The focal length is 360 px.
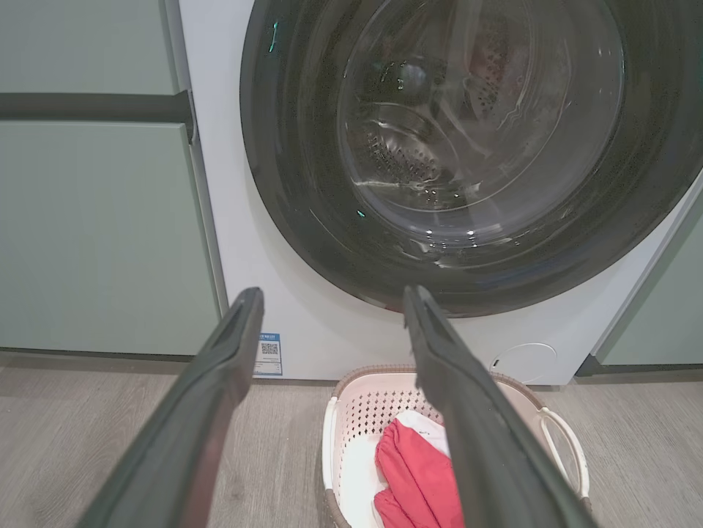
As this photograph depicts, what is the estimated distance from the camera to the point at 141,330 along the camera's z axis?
582 mm

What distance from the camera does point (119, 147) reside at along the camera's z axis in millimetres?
396

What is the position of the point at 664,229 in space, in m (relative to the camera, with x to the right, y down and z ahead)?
(0.416, -0.046, 0.475)

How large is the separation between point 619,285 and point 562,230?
0.18 meters

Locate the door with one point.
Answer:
[491,147]

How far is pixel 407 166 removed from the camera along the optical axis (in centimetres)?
45.1

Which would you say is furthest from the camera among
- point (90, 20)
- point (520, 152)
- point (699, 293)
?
point (699, 293)

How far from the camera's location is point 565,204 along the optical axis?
1.415 feet

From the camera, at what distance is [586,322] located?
1.908 feet

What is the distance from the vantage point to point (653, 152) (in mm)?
378

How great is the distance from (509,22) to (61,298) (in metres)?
0.70

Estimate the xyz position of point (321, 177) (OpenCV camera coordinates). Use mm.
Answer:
(-35, -101, 416)

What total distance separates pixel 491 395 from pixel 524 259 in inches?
17.19

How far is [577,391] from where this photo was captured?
0.71 m

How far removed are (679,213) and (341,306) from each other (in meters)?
0.49

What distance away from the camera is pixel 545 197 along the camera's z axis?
456mm

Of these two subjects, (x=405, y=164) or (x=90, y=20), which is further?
(x=405, y=164)

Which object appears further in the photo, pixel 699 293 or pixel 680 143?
pixel 699 293
